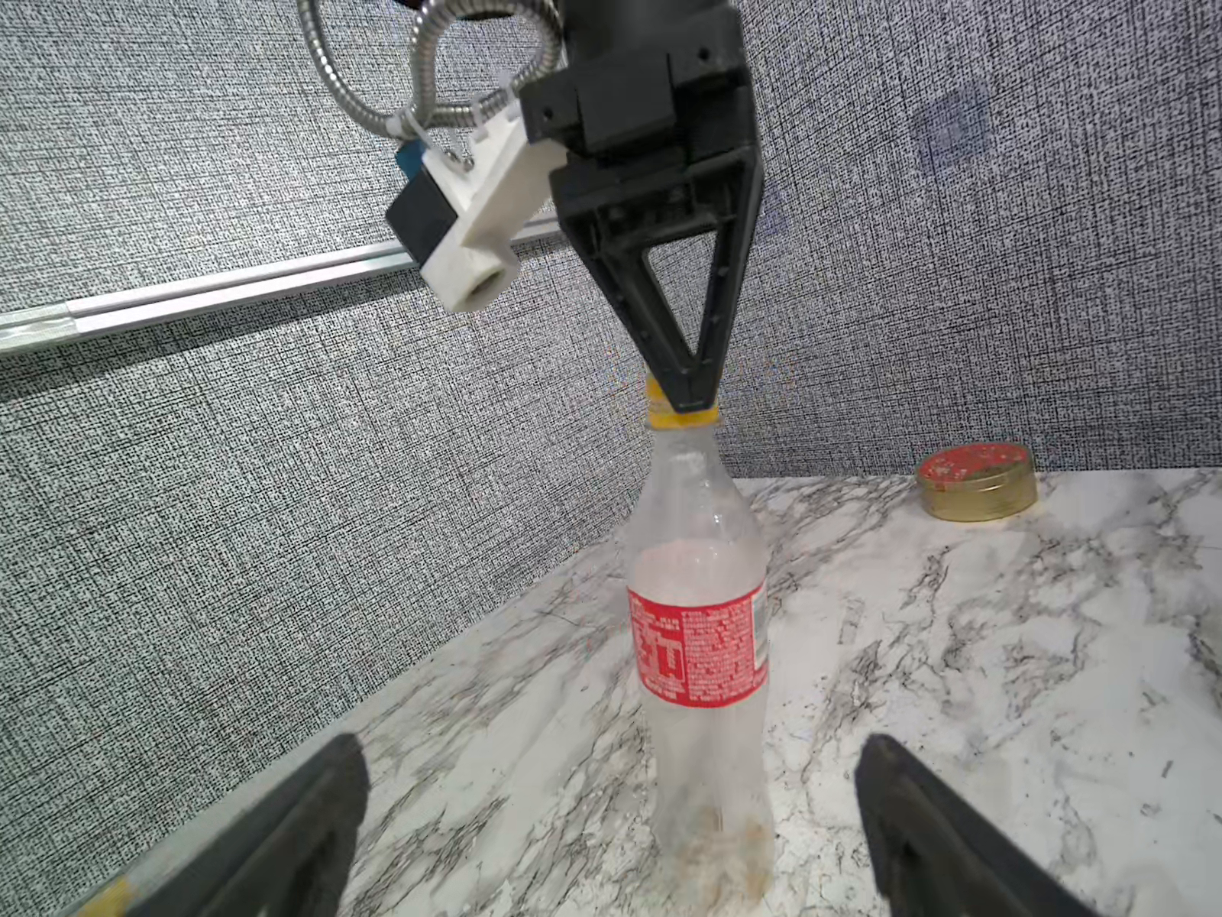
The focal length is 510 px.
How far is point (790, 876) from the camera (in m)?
0.264
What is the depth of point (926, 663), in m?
0.356
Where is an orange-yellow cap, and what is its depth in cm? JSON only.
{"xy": [664, 418], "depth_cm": 20.2}
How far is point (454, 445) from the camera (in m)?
0.729
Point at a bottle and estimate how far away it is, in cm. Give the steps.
Location: (694, 542)
Edges: (634, 648), (767, 640)
Span in the image = √((767 - 634)² + (648 - 640)²) = 133 px
True span ≈ 5.6 cm
Depth = focal length · true span / span in the image = 510 · 5.6 / 133 = 21.5 cm
